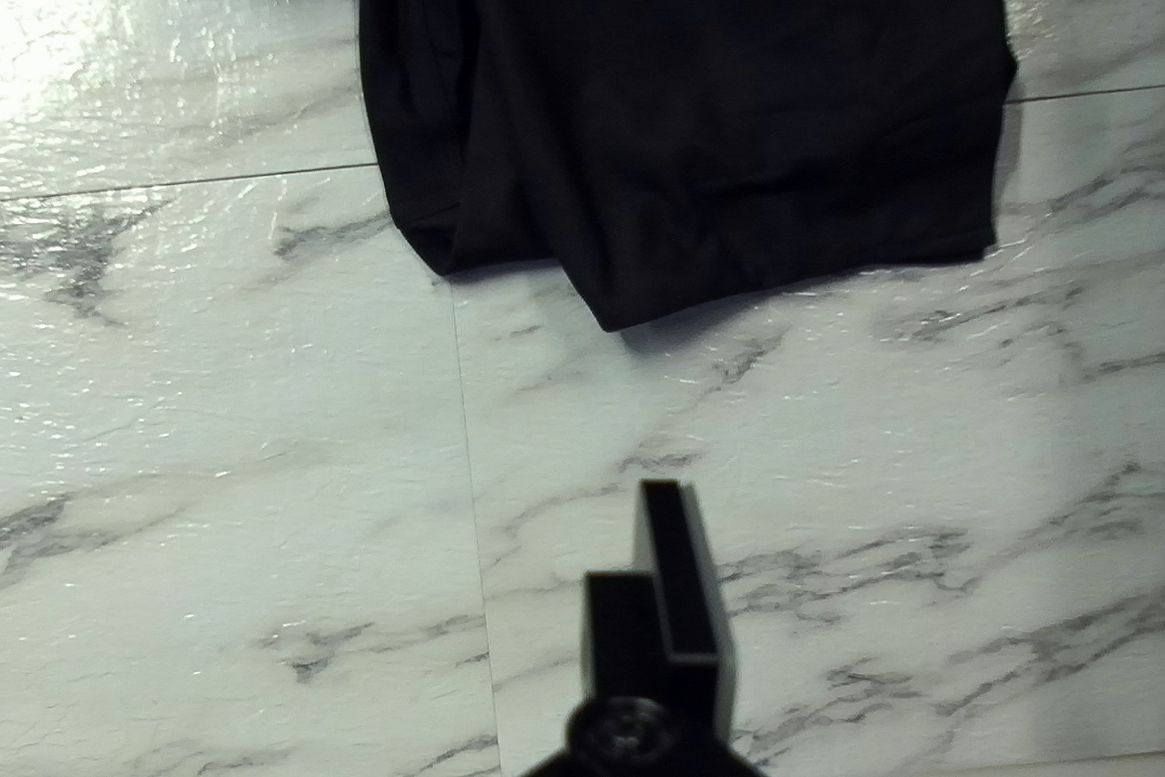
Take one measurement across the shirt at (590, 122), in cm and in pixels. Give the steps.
Actual span ≈ 24.8 cm
Opposite edges: (369, 122), (1002, 122)
Apparent span = 1002 − 369 = 633 px
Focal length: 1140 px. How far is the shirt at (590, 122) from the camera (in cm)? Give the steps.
Depth = focal length × actual span / apparent span = 1140 × 24.8 / 633 = 44.7 cm
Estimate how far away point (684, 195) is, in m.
0.45
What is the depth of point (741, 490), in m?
0.48
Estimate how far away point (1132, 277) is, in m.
0.46
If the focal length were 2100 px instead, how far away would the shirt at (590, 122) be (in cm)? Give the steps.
Depth = focal length × actual span / apparent span = 2100 × 24.8 / 633 = 82.3 cm
